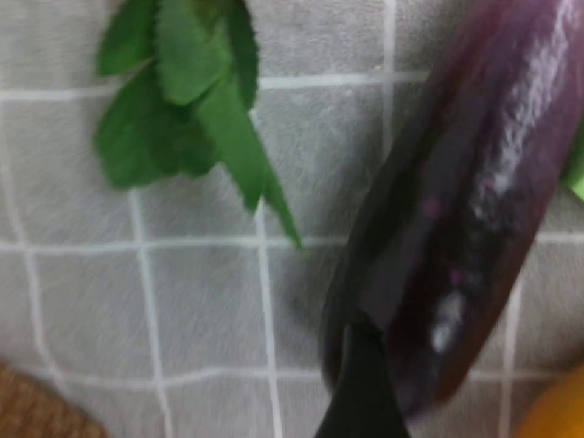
Give the depth of the spot at pixel (303, 25) relative to the camera. Answer in cm.
Approximately 14.3 cm.
Now find how far the spot at pixel (151, 73) is from the spot at pixel (242, 314). Answer in cm.
Approximately 7.5 cm.
What is the distance between the spot at pixel (81, 85) and the spot at pixel (303, 25), measured point to point? Answer in cm.
Approximately 6.4 cm.
From the camera, how far is the spot at pixel (242, 314)? Answer in cm.
Approximately 16.8 cm.
Judging by depth only, is the spot at pixel (50, 208) nearer to the viewer than the spot at pixel (409, 30)? Return a boolean.
False
What's the distance to the spot at pixel (379, 162) from the camera position? Answer in cm.
Approximately 15.4 cm.
How much distance separates the camera from the spot at pixel (81, 85)? Answer in cm.
Approximately 15.4 cm.
